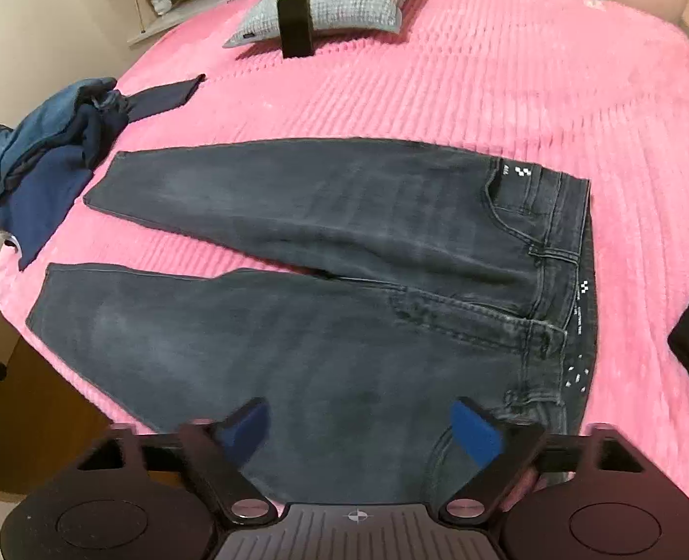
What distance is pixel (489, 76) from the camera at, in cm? ~50.7 cm
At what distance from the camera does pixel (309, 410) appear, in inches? ~12.6 in
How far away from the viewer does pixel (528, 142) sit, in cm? ~42.3 cm
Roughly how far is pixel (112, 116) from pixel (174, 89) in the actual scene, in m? ~0.190 m
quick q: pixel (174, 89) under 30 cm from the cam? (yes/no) No
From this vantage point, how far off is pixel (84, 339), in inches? ~17.8 in
